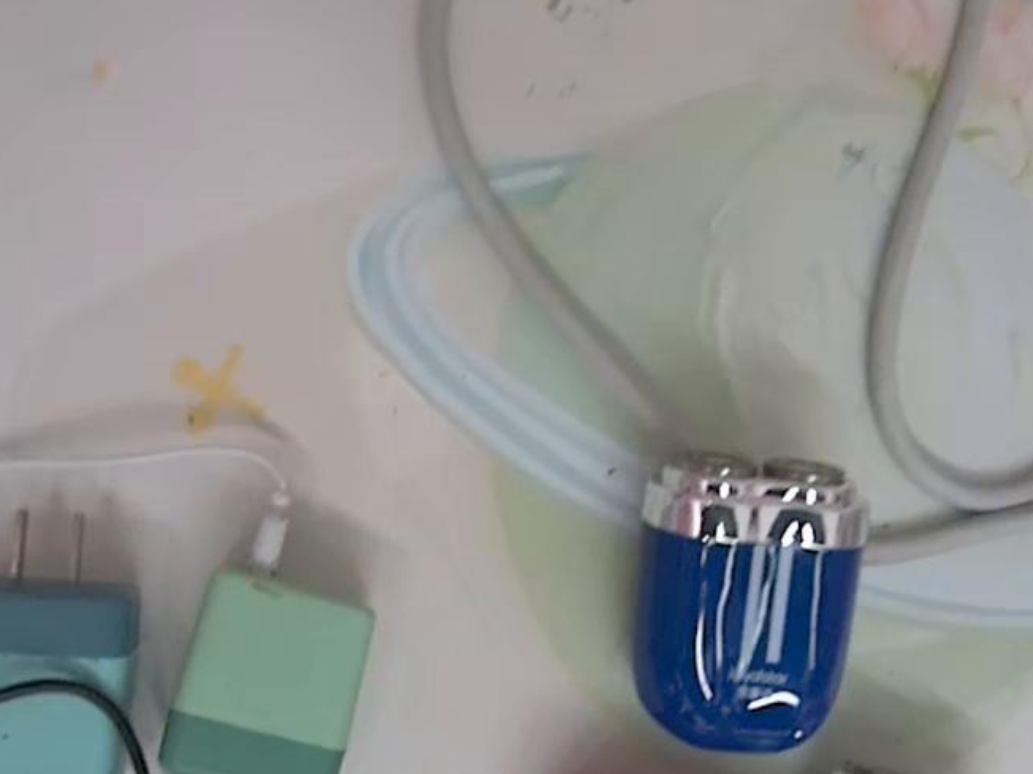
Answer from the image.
**Pulling the blue shaver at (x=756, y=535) toward the side edge of the photo it's farthest from: right or left? Return JSON.**
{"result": "left"}

**Hit the blue shaver sideways toward the farthest side edge of the frame. Which way is that, left or right? Return JSON.**
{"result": "left"}

